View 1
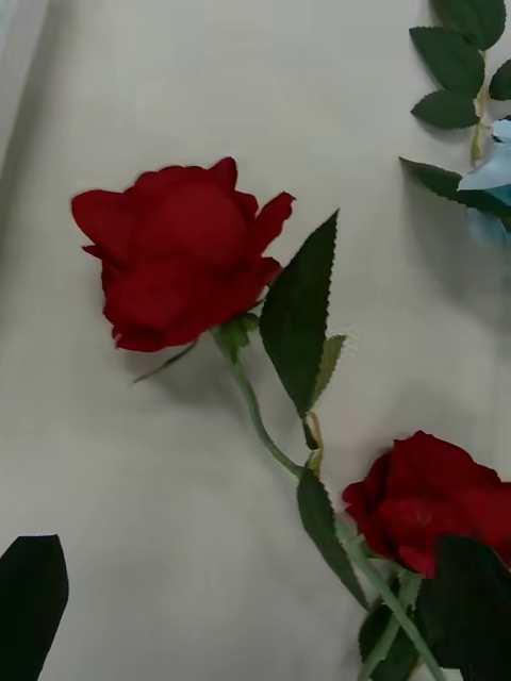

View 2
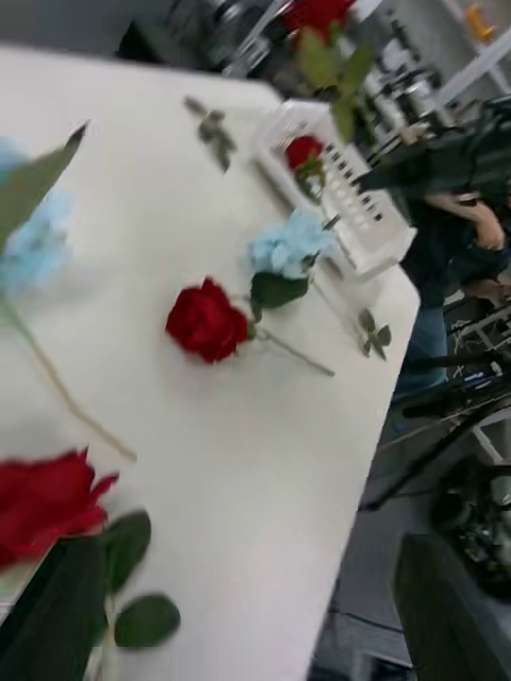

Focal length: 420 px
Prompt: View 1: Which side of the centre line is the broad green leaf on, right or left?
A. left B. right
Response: B.

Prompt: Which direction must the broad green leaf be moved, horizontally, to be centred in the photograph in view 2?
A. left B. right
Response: B.

